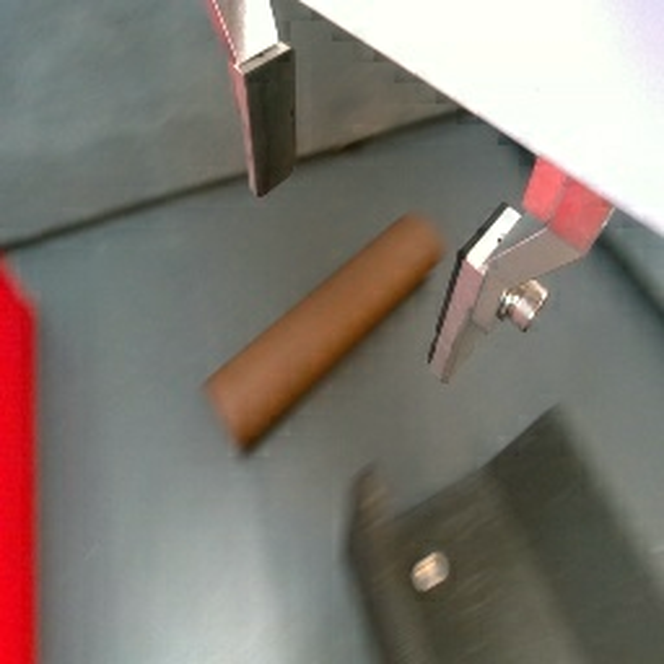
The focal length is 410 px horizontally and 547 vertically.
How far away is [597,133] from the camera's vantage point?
0.062m

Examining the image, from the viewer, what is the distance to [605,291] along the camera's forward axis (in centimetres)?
26.1

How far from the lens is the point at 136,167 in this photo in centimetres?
27.7

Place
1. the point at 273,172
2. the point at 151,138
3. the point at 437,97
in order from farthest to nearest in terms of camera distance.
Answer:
the point at 437,97 > the point at 151,138 > the point at 273,172

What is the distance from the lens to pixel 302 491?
0.201 metres

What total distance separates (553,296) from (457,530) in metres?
0.141

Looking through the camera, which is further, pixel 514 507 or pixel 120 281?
pixel 120 281

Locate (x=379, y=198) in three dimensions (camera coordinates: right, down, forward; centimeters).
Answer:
(4.1, -7.5, 29.7)

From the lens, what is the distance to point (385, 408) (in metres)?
0.222

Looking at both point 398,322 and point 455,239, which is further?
point 455,239

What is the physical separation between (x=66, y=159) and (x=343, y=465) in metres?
0.233

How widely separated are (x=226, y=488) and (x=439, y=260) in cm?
17.1

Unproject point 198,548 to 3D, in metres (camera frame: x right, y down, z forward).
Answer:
(-0.059, 0.075, 0.188)

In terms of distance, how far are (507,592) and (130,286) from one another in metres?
0.243

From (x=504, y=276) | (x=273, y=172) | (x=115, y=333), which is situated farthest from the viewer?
(x=115, y=333)

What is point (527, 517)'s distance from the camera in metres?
0.183

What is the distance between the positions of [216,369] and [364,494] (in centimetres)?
12.9

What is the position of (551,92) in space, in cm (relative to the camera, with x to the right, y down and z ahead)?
(3.6, -2.9, 6.5)

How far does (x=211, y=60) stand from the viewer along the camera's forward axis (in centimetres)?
27.9

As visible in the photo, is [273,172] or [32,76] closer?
[273,172]

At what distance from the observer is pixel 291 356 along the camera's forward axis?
0.209 m

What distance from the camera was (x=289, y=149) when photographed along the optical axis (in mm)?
171
